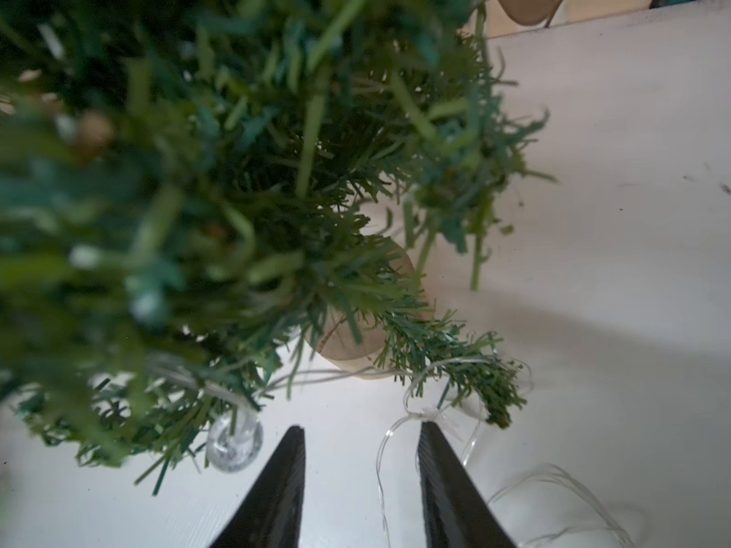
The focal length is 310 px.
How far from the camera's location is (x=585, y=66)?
0.307 meters

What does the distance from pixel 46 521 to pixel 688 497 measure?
50.3 centimetres

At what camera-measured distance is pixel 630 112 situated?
26.5cm

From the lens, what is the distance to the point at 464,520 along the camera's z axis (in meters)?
0.063

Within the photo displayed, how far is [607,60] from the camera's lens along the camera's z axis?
0.301 m

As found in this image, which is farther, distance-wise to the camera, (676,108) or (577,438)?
(676,108)

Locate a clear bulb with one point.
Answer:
(233, 443)

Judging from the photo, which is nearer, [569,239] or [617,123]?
[569,239]

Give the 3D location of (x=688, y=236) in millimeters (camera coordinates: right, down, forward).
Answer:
(209, -22, 206)

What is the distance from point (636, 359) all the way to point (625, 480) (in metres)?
0.062

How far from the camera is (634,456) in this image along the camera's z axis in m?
0.168

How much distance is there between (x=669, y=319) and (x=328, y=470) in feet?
0.769

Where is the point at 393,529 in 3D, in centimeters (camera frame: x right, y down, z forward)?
(1.7, 14.6, 19.1)

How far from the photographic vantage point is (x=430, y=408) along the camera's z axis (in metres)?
0.216

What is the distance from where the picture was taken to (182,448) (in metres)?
0.100

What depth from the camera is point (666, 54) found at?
10.97 inches

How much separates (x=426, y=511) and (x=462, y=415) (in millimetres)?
128

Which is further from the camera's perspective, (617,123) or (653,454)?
(617,123)
